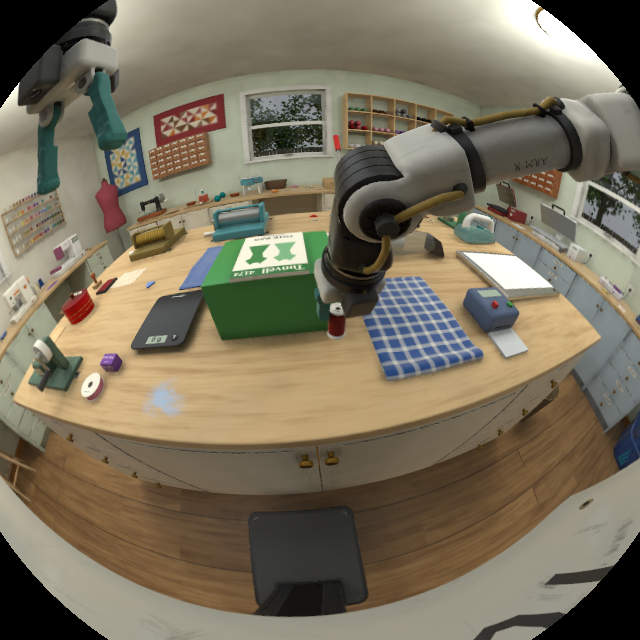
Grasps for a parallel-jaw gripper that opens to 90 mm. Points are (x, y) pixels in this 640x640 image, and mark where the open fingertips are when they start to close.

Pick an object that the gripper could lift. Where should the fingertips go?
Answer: [[84, 402], [104, 374]]

